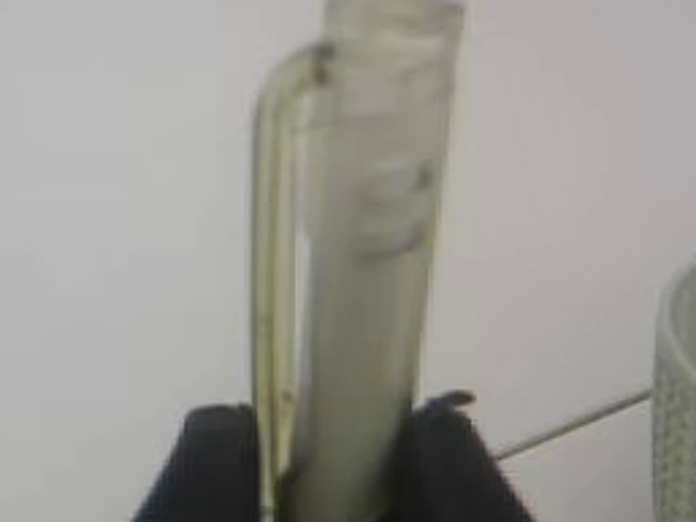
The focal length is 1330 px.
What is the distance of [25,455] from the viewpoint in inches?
14.51

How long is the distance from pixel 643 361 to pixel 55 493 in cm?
17.6

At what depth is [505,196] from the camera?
0.476 m

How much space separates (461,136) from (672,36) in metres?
0.132

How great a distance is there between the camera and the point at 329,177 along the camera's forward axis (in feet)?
0.332

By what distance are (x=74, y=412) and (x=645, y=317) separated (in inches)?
7.01

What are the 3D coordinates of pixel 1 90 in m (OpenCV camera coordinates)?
(-0.139, -0.068, 0.527)

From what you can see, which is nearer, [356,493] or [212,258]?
[356,493]

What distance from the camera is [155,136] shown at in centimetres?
50.2

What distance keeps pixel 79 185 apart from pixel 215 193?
4.9 centimetres

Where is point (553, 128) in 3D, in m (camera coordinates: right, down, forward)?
(0.080, -0.052, 0.516)

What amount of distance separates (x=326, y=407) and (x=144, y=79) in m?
0.443

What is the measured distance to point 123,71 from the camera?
54.1 centimetres

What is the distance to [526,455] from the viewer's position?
375 mm

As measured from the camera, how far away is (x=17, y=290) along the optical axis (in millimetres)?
425

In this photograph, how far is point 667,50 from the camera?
0.569 meters

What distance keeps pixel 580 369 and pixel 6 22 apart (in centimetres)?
30.9

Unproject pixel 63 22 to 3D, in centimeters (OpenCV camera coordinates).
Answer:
(-12.5, -10.4, 57.5)

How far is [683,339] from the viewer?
0.296 metres
